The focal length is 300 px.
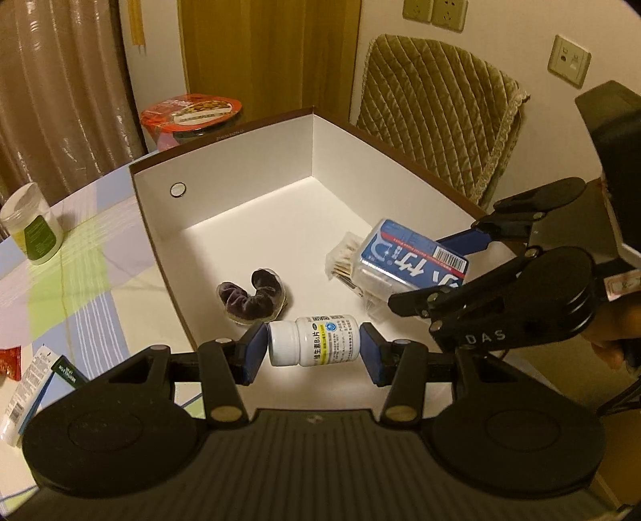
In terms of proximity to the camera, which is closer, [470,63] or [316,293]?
[316,293]

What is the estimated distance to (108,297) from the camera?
0.29 m

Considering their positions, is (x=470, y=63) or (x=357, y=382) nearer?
(x=357, y=382)

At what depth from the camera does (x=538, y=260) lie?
0.376ft

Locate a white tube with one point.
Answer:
(30, 391)

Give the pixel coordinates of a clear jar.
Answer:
(32, 223)

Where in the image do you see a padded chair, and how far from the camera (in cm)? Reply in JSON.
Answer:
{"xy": [437, 112], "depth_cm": 58.1}

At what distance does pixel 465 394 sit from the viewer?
2.53 inches

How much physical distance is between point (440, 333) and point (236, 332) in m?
0.20

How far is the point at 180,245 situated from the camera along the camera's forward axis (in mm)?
342

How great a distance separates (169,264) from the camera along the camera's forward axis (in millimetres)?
321

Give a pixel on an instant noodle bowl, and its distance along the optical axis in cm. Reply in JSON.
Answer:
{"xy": [192, 114], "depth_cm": 39.4}

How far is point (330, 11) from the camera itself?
1.856 ft

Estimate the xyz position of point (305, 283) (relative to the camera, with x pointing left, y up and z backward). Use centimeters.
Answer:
(0.9, -2.9, -31.6)

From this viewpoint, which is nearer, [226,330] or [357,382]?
[357,382]

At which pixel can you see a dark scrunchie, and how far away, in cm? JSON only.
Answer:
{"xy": [254, 300], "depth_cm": 25.6}

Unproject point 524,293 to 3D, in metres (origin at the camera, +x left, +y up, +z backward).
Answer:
(-0.091, -0.016, -0.105)

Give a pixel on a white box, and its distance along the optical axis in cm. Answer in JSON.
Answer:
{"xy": [248, 176], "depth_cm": 37.0}

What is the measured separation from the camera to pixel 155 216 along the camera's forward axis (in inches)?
12.49

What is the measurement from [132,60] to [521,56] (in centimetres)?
121.7

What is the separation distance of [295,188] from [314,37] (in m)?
0.48

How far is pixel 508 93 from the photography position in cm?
41.8

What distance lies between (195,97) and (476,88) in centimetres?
55.5
